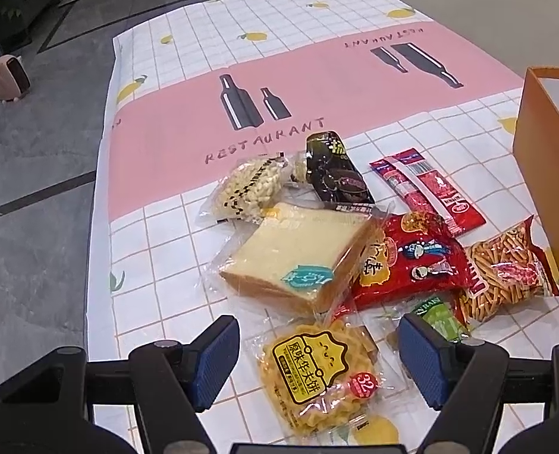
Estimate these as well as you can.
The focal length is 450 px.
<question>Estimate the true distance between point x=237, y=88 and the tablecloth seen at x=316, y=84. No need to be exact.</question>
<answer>Roughly 12 cm.</answer>
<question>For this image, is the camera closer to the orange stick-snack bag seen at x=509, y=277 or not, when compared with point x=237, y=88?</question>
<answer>Yes</answer>
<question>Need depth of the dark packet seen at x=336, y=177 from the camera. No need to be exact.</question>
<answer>Depth: 44 cm.</answer>
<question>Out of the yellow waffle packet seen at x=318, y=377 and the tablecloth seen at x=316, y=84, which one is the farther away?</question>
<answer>My answer is the tablecloth.</answer>
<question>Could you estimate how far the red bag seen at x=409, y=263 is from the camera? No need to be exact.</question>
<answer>It's roughly 36 cm from the lens.</answer>
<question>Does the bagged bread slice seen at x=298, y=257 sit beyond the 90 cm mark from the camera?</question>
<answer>No</answer>
